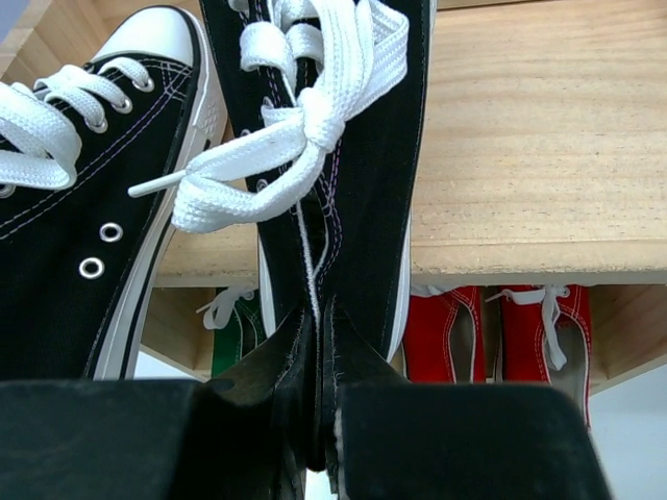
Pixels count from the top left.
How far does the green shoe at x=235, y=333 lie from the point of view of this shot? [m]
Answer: 0.354
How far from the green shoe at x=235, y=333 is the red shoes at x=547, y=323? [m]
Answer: 0.249
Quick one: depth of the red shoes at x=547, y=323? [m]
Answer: 0.302
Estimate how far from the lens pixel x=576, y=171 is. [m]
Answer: 0.194
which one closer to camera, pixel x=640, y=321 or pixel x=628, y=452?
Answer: pixel x=640, y=321
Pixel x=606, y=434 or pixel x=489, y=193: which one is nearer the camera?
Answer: pixel x=489, y=193
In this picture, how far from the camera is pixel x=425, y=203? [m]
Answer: 0.197
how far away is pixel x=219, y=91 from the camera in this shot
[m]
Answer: 0.214
